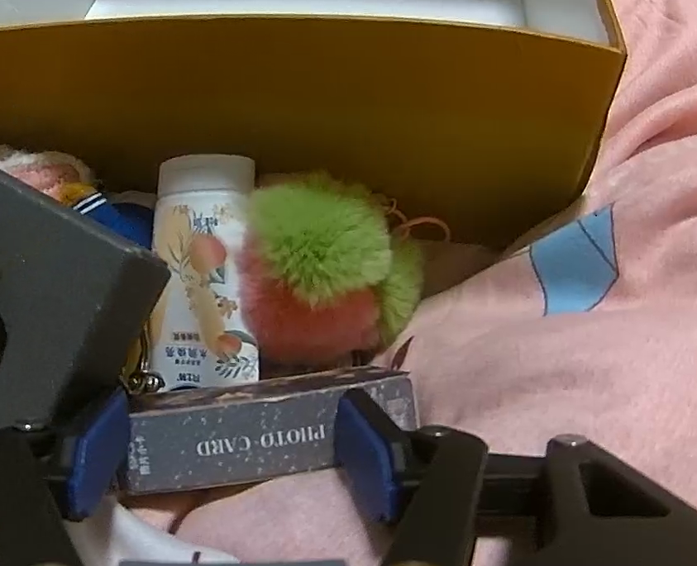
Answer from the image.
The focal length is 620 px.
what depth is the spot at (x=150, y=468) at 0.154 metres.
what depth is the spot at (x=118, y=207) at 0.240 metres.
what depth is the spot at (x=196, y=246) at 0.230 metres.
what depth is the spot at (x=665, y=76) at 0.254 metres.
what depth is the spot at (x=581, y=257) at 0.186 metres.
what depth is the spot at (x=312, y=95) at 0.208 metres.
